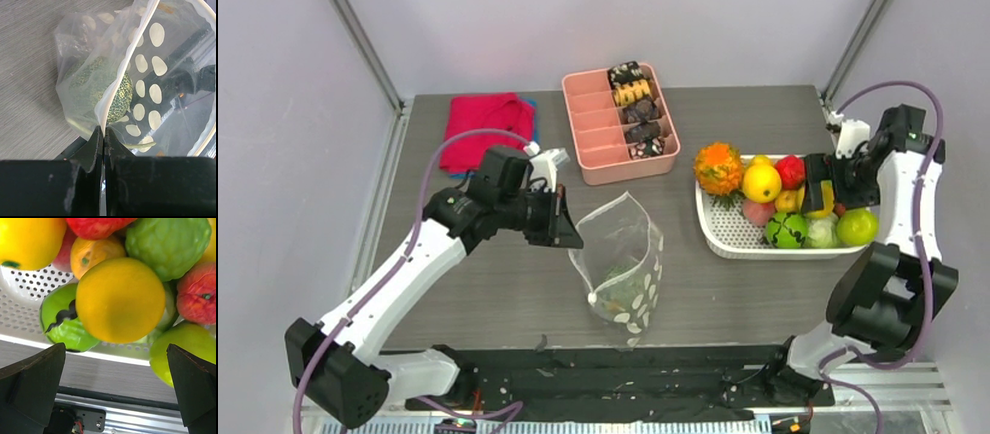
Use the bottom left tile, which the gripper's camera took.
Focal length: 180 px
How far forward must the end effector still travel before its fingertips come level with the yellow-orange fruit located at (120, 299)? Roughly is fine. roughly 2 cm
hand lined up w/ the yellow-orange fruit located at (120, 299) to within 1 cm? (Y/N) N
